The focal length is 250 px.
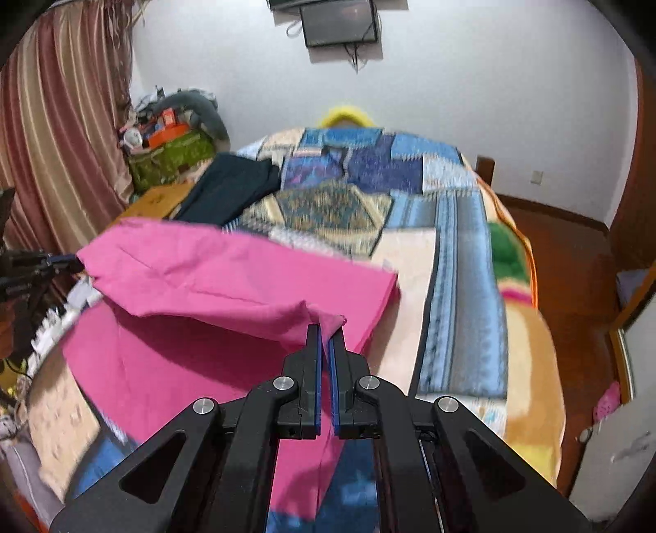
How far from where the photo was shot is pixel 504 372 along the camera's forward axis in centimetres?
16.2

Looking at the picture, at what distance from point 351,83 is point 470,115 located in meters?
0.70

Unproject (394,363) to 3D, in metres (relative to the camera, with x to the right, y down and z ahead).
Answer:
(0.068, 0.084, 0.216)

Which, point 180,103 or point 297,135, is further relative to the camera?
point 180,103

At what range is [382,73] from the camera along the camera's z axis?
1035 mm

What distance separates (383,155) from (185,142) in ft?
4.62

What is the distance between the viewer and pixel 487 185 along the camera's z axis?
404 millimetres

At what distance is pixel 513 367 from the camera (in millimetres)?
163

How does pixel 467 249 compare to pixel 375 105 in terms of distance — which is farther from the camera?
pixel 375 105

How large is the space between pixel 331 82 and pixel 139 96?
61.04 inches

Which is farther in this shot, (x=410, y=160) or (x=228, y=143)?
(x=228, y=143)

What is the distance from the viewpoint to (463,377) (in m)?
0.17

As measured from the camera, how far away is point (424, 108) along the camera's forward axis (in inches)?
43.73

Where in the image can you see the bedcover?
(156,377)

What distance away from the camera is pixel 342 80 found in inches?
44.27

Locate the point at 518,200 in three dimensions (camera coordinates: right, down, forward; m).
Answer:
(1.303, -0.474, 1.244)

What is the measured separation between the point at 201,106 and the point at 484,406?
1888 mm

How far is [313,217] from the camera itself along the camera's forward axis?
15.88 inches
